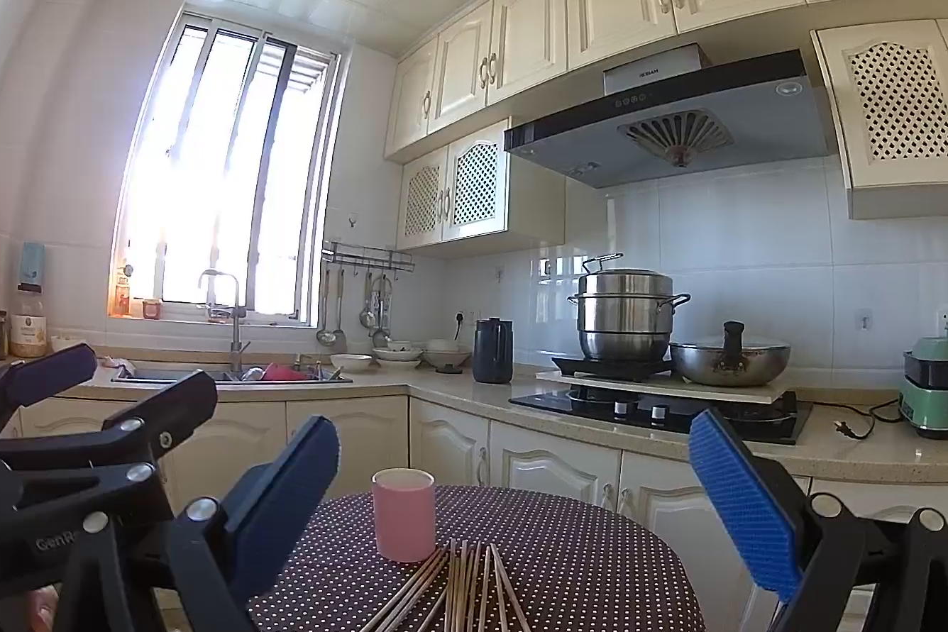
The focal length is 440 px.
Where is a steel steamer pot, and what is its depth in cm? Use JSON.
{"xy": [624, 305], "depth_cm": 115.8}
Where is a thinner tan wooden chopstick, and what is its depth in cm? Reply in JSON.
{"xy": [502, 571], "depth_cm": 48.7}
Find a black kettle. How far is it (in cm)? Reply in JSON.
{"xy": [494, 334], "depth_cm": 159.1}
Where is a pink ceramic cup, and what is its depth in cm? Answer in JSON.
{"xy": [403, 494], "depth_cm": 50.5}
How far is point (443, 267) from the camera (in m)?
2.284
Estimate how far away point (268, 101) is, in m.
1.716
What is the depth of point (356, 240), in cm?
195.8
